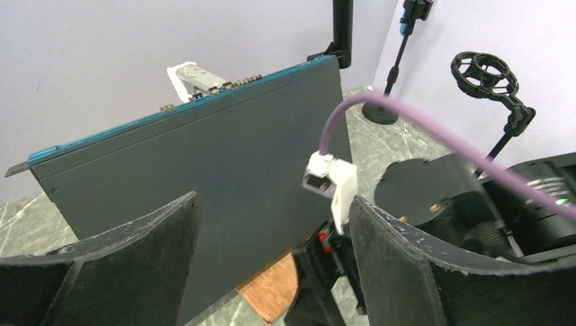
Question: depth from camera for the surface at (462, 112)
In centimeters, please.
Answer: I'd say 79.0 centimeters.

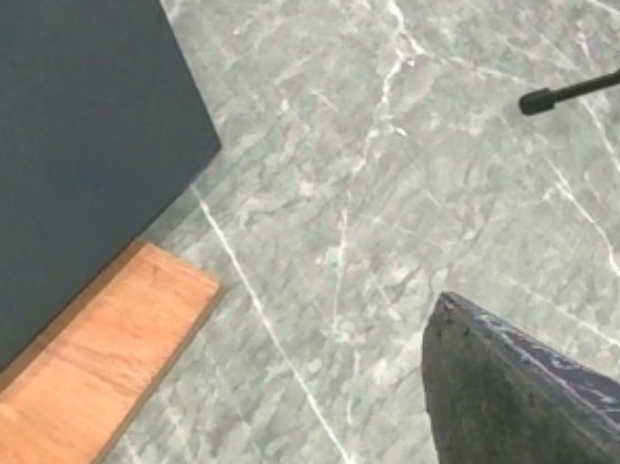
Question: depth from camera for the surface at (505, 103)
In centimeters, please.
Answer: I'd say 67.8 centimeters.

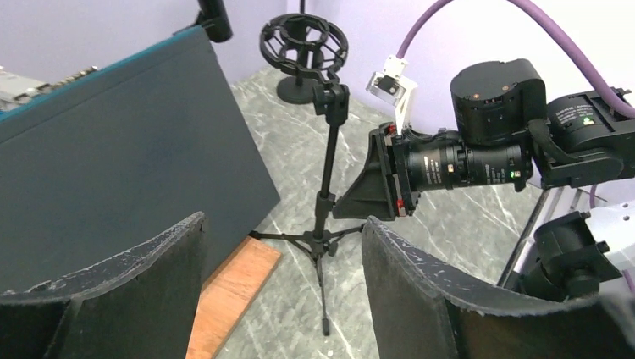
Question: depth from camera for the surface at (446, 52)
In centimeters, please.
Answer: I'd say 73.6 centimeters.

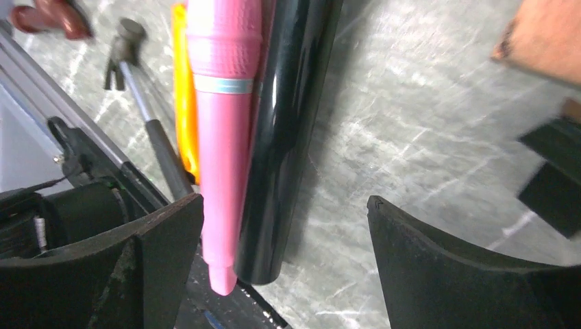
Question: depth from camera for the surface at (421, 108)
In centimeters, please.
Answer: I'd say 16.0 centimeters.

